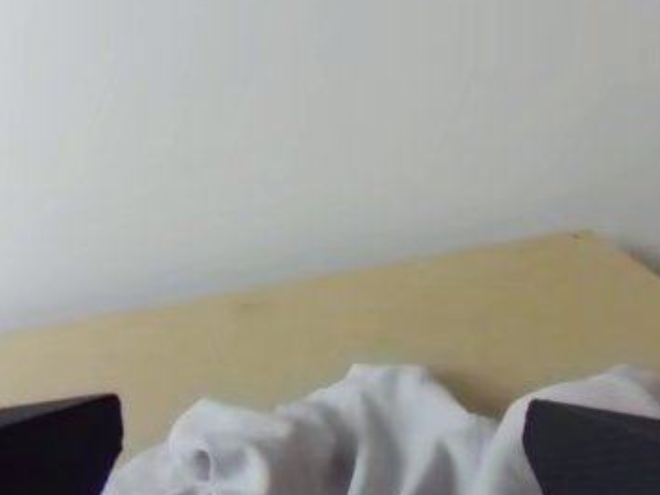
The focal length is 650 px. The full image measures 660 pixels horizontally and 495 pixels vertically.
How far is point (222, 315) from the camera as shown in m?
0.524

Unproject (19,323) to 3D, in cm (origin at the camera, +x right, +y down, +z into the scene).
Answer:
(-31.3, 7.6, 59.5)

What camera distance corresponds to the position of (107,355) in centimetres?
48.5

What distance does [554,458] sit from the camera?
0.095 metres

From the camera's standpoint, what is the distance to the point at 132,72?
54.0cm

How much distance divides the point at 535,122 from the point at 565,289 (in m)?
0.200

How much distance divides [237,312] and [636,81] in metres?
0.446

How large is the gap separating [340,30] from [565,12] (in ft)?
0.712

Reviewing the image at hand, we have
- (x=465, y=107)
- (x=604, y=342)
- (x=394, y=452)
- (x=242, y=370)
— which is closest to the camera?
(x=394, y=452)

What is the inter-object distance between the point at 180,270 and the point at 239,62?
201mm

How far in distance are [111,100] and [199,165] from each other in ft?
0.332

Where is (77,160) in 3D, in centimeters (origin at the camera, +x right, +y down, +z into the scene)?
(-23.2, -8.1, 55.8)

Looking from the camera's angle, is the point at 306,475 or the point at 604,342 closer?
the point at 306,475

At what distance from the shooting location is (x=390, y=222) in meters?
0.602

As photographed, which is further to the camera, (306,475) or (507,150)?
(507,150)

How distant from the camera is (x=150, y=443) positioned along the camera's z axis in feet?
1.180

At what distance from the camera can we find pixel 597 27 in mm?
562

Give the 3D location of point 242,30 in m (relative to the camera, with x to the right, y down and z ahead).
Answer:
(-0.076, -0.189, 0.538)

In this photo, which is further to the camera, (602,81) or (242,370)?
(602,81)

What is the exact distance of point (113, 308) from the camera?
1.978ft

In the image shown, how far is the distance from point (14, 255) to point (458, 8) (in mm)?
482

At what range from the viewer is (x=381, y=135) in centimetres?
57.7

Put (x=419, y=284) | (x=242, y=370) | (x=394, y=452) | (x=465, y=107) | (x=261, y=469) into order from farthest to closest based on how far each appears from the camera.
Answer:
(x=465, y=107)
(x=419, y=284)
(x=242, y=370)
(x=394, y=452)
(x=261, y=469)
